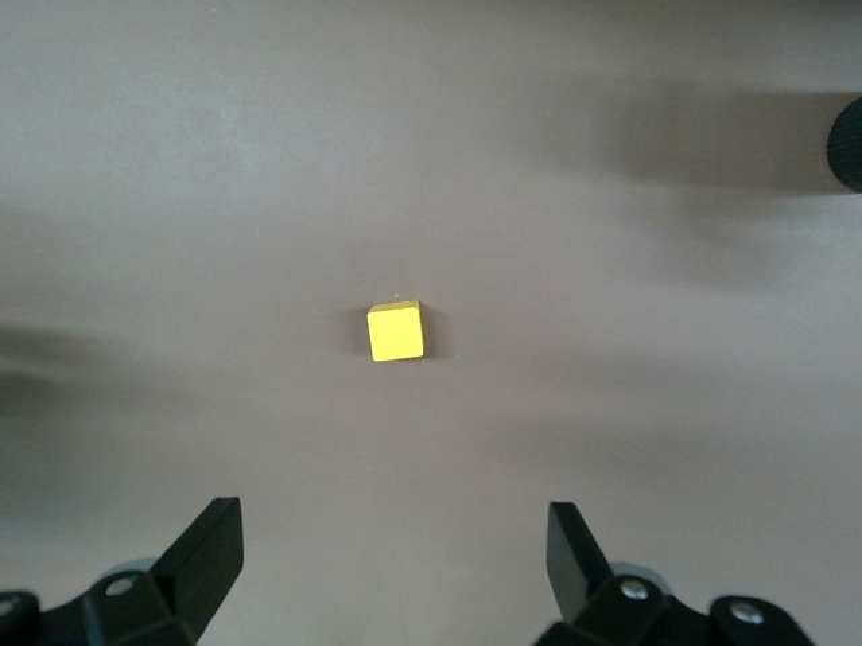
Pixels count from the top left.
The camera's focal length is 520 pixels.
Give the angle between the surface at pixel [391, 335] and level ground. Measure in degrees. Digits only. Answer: 1
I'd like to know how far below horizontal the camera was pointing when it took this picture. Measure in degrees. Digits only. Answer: 79
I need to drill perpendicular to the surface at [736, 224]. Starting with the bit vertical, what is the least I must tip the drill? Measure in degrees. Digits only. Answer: 0
